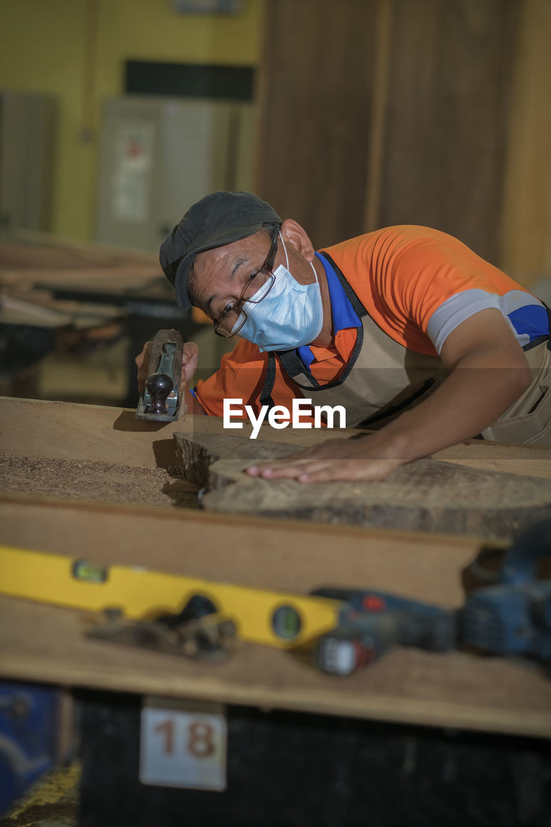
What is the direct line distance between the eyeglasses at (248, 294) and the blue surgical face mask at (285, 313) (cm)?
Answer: 6 centimetres.
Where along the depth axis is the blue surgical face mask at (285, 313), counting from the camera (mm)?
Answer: 1614 millimetres.
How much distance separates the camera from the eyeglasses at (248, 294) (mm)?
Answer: 1583 millimetres.
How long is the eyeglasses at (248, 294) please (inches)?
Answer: 6 inches.
